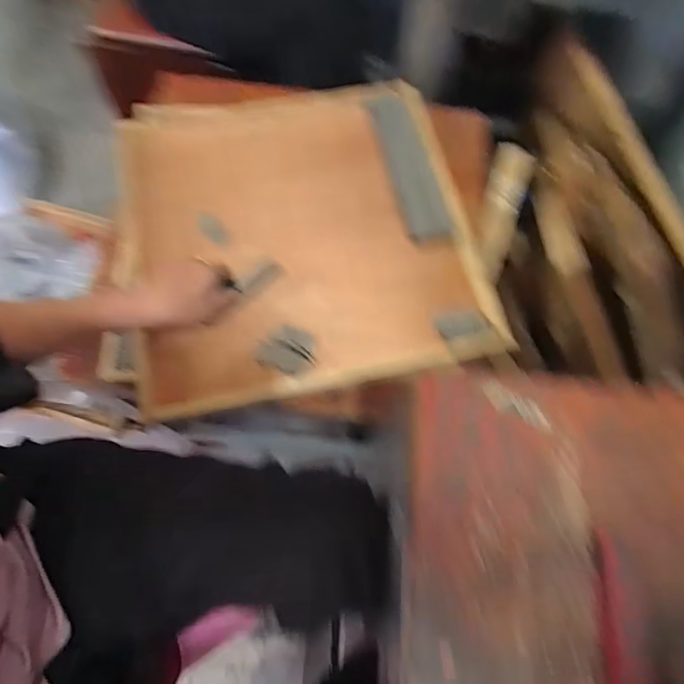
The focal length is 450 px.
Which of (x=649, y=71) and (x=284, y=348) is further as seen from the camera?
(x=649, y=71)

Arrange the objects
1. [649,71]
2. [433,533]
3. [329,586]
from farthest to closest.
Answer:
1. [649,71]
2. [329,586]
3. [433,533]

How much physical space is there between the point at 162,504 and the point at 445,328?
343 millimetres

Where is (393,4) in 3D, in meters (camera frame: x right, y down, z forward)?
(0.077, -0.501, 0.671)

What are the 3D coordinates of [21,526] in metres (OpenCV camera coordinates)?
(-0.272, 0.157, 0.385)

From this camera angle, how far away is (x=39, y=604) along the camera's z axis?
37.2 centimetres

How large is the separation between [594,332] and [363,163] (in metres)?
0.361

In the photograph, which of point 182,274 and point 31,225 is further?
point 31,225

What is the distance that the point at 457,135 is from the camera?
0.648m

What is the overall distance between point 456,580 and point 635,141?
63.7 cm

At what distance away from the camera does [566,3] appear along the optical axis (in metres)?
0.551

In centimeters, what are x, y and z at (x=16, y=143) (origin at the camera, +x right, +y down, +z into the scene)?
(-77.4, -47.2, 107.4)

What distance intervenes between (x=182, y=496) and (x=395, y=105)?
55.9 cm

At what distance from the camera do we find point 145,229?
558 millimetres

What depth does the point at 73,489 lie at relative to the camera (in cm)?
39.5

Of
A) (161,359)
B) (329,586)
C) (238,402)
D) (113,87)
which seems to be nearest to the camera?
(329,586)

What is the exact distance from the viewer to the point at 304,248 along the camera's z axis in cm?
56.9

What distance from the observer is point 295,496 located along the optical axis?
40.4 cm

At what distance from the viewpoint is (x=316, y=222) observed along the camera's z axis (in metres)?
0.591

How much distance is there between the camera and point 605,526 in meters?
0.279

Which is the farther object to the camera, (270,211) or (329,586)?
(270,211)

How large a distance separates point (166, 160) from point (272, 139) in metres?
0.144

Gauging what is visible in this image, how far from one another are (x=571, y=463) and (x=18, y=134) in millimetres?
1371
